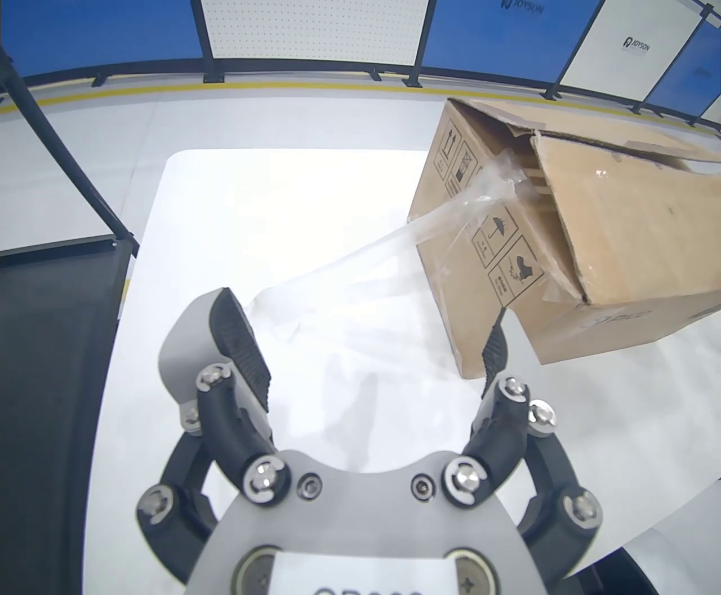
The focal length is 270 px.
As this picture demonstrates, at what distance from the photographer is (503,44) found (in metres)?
1.998

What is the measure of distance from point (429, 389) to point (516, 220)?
0.176 metres

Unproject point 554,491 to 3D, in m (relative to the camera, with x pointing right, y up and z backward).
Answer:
(0.050, -0.051, -0.067)

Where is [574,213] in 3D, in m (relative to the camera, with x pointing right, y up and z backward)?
(0.128, 0.052, -0.161)

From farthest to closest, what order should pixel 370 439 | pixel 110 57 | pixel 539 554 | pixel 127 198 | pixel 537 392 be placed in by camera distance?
1. pixel 110 57
2. pixel 127 198
3. pixel 370 439
4. pixel 537 392
5. pixel 539 554

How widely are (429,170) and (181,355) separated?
30.7 cm

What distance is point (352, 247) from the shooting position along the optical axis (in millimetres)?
358

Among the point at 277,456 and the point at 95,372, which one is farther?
the point at 95,372

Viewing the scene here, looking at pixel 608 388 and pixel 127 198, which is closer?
pixel 608 388

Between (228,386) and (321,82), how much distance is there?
2.484m

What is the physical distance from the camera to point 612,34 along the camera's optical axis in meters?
2.011

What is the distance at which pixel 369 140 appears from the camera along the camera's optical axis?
161.5cm

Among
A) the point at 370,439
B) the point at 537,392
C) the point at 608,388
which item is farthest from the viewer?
the point at 608,388

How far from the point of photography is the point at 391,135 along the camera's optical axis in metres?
1.668

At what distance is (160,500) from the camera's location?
0.064m

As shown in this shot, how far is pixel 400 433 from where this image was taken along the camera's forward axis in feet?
0.817

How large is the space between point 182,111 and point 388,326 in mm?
2041

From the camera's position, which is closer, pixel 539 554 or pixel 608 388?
pixel 539 554

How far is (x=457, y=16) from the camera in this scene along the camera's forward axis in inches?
70.44

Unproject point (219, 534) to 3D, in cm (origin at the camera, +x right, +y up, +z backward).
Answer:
(-2.9, -4.7, -5.0)

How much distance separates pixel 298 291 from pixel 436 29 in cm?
255.1

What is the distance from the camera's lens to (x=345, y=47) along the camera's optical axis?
6.025 feet

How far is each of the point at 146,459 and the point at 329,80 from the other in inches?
97.75
